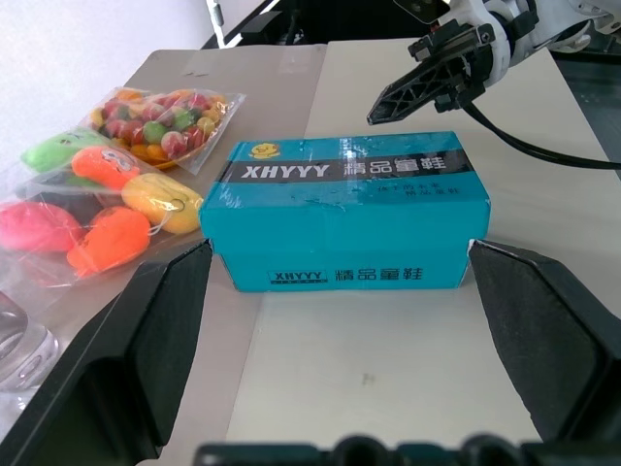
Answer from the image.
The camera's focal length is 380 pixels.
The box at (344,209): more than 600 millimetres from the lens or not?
Nope

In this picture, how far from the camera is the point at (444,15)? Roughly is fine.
30 centimetres

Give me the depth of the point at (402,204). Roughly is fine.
27 centimetres

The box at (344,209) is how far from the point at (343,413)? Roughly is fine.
15 centimetres

